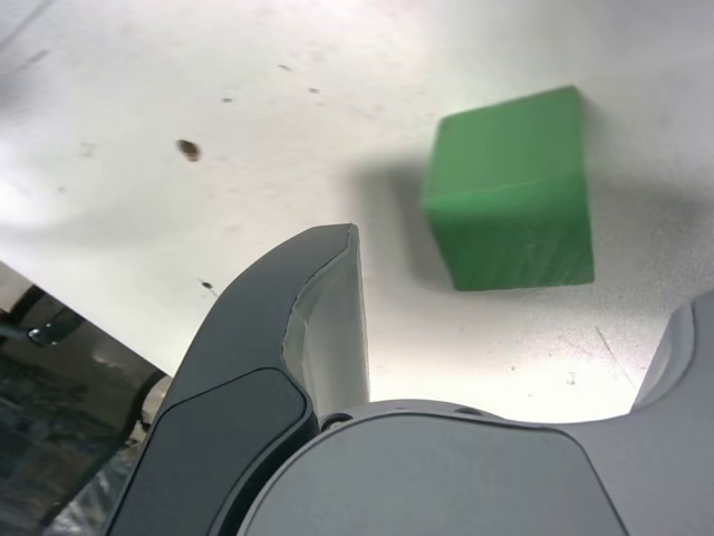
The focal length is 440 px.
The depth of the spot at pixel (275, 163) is 170 millimeters.
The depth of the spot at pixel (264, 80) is 143 millimeters.
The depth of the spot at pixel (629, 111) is 121 millimeters.
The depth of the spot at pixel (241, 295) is 93 millimeters.
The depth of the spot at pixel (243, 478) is 60 millimeters.
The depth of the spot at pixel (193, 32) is 136 millimeters.
